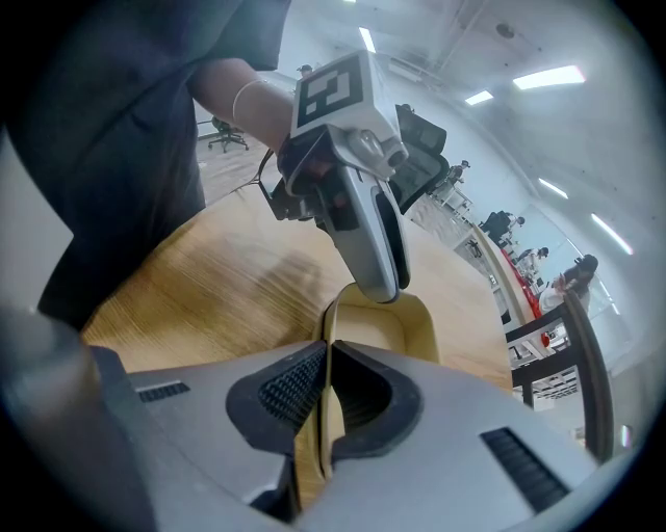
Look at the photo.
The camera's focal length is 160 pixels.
* **the spot at (x=351, y=147) depth estimate:** 102 millimeters
* **the spot at (x=232, y=193) depth estimate:** 254 millimeters
* **the spot at (x=459, y=193) depth estimate:** 3800 millimeters
* **the spot at (x=275, y=316) depth estimate:** 165 millimeters
* **the spot at (x=184, y=249) depth estimate:** 164 millimeters
